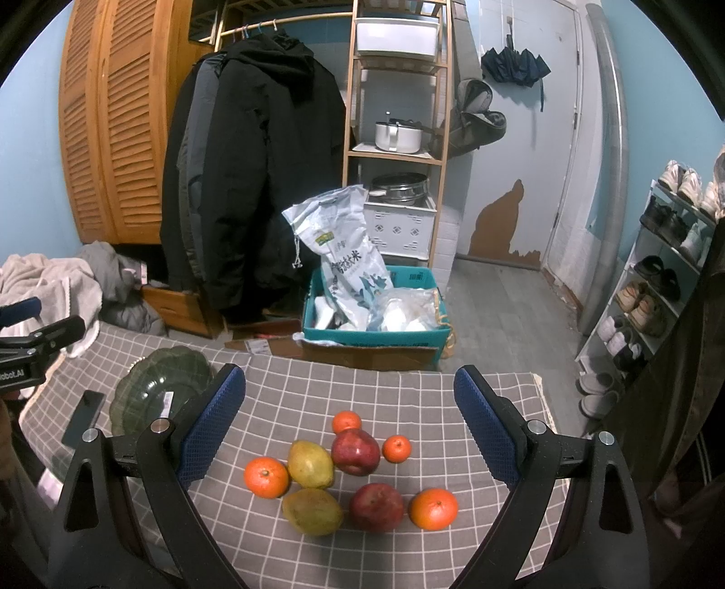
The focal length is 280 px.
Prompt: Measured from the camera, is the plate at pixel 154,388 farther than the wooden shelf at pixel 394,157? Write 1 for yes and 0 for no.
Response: 0

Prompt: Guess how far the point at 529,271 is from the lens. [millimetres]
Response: Approx. 1625 millimetres

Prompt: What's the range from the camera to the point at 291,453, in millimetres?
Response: Approx. 337 millimetres

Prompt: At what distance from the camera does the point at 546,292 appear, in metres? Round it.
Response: Approx. 1.42 metres

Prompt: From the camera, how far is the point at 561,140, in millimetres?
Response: Approx. 1129 millimetres

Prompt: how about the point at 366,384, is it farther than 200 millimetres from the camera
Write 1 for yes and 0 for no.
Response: 1

